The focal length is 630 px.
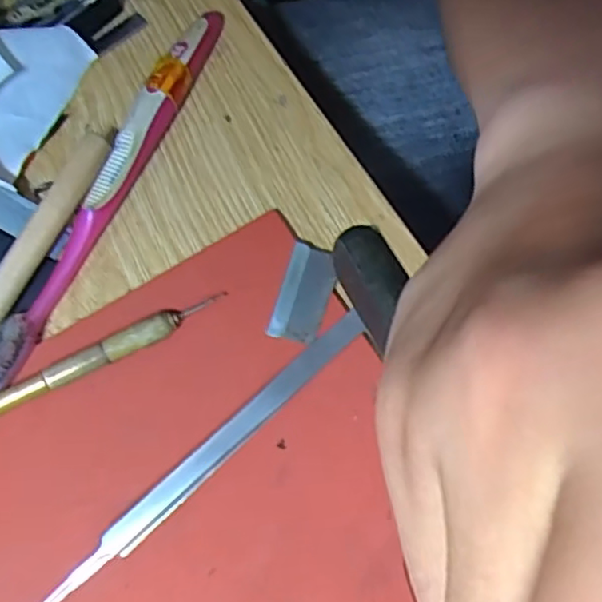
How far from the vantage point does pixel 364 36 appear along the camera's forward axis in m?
0.361

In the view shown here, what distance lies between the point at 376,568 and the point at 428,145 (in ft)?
0.798

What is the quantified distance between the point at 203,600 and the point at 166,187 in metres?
0.160

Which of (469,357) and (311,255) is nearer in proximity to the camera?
(469,357)

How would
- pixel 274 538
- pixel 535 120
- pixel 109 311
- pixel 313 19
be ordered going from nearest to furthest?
1. pixel 535 120
2. pixel 274 538
3. pixel 109 311
4. pixel 313 19

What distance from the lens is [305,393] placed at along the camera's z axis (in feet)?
0.760

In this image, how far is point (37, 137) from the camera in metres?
0.266

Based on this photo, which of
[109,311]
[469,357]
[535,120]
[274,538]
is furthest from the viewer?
[109,311]

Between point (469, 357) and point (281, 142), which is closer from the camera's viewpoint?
point (469, 357)

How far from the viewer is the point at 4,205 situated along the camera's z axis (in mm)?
247

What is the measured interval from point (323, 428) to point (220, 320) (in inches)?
2.20

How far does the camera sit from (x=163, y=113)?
0.871 ft

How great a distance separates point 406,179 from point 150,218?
0.571 feet

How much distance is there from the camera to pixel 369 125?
0.361m

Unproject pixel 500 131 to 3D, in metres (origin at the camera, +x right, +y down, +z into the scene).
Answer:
(0.043, -0.036, 0.137)

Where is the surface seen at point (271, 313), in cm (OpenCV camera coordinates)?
(-1.1, 0.5, 24.2)

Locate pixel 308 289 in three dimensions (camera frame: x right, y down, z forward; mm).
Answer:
(3, -5, 245)

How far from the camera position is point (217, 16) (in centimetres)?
29.0

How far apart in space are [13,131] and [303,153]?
0.398 ft

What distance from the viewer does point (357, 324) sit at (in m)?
0.240

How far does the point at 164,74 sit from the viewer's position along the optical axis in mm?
263

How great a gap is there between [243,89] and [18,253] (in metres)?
0.118

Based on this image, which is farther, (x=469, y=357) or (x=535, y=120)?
(x=535, y=120)
